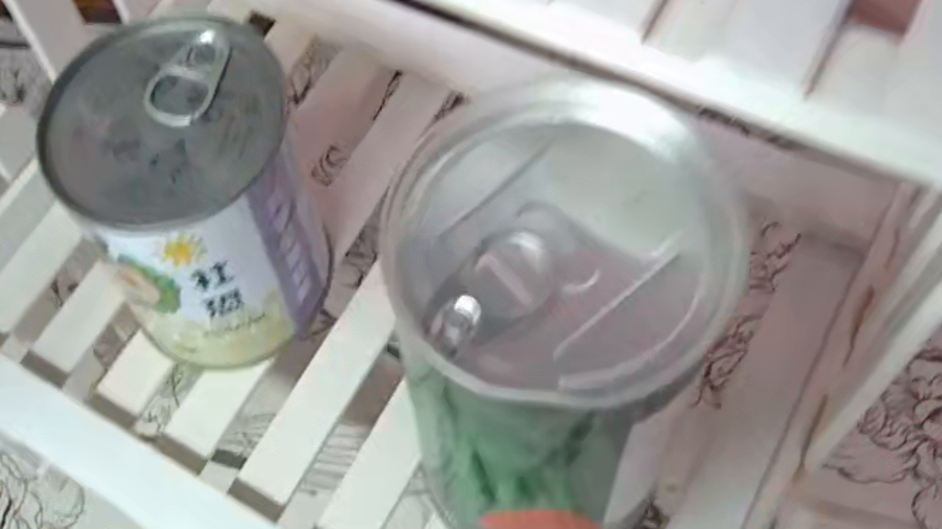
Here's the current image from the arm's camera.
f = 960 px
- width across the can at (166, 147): 6.2 centimeters
